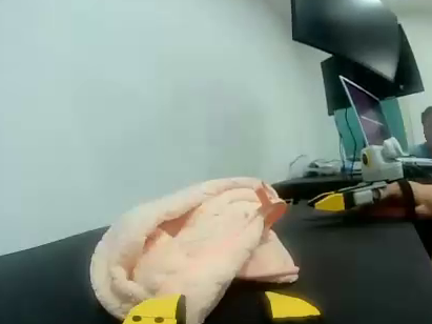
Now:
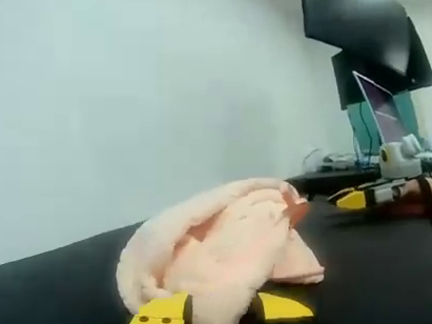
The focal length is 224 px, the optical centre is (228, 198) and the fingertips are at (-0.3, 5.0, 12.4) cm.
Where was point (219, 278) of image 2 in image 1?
[189, 272]
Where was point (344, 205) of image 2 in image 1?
[322, 207]
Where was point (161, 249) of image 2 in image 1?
[133, 242]
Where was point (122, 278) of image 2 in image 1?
[95, 270]
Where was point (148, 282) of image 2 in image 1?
[119, 274]
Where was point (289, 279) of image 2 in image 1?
[263, 277]
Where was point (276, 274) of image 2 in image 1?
[250, 272]
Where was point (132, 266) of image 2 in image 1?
[106, 258]
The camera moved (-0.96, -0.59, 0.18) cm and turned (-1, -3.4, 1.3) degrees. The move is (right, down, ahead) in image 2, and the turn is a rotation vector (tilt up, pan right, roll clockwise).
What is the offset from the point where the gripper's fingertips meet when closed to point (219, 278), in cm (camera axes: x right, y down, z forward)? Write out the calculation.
Same point in image 1: (189, 272)
Lens distortion: too large to triangulate
Estimated depth ≈ 13.6 cm
Right of the camera ≈ -0.6 cm
Down from the camera ≈ 5.1 cm
From the fingertips = (right, down, depth) - fingertips = (-0.6, 5.1, 13.6) - (-0.3, 5.0, 12.4) = (-0.3, 0.1, 1.2) cm
Between the fingers? maybe
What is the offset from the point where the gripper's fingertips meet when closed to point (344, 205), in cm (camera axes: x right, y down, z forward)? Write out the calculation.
Same point in image 1: (322, 207)
Lens distortion: too large to triangulate
Estimated depth ≈ 30.7 cm
Right of the camera ≈ 17.6 cm
Down from the camera ≈ 1.1 cm
From the fingertips = (right, down, depth) - fingertips = (17.6, 1.1, 30.7) - (-0.3, 5.0, 12.4) = (17.9, -3.9, 18.3) cm
Between the fingers? no
